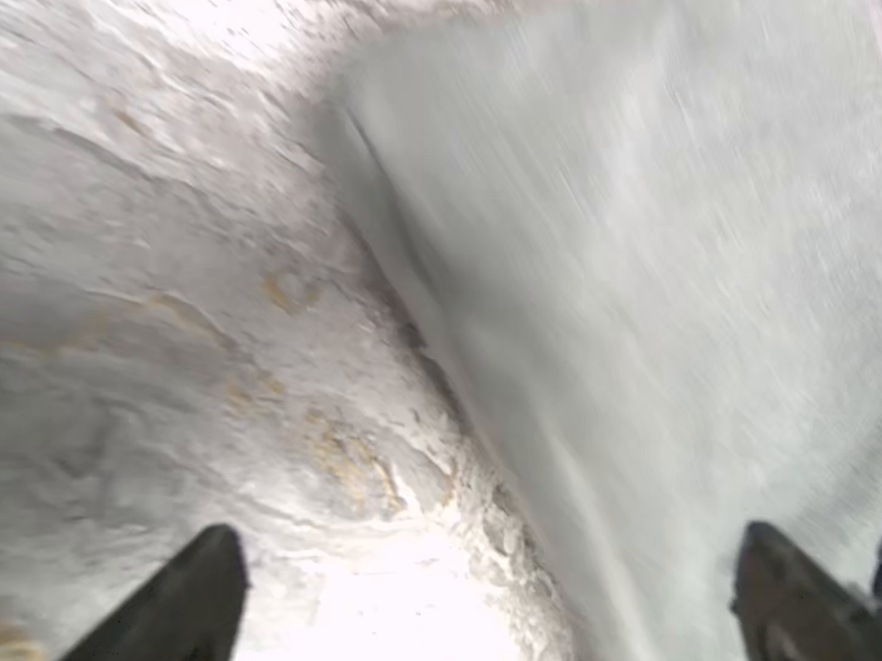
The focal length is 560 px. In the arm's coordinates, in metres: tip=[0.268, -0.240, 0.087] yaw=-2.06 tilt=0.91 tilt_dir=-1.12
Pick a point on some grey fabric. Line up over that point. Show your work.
Grey fabric: pixel (694, 151)
Going straight down, the gripper lands at: (330, 503)
Gap right in the image ≈ 0.135 m
Gap up in the image ≈ 0.119 m
Image right, in the arm's axes = (cos(yaw), sin(yaw)) = (cos(-2.06), sin(-2.06)) = (-0.470, -0.883)
Image up, in the arm's axes = (-sin(yaw), cos(yaw)) = (0.883, -0.470)
Move = gap right × image right + gap up × image up = 0.135 × (-0.470, -0.883) + 0.119 × (0.883, -0.470) = (0.042, -0.175) m
Target = tip + move = (0.268, -0.240) + (0.042, -0.175) = (0.310, -0.415) m
Distance to move = √(0.042² + (-0.175)²) = 0.180 m
Lined up to begin with (within 0.02 m)? 0.180 ≥ 0.02, so no
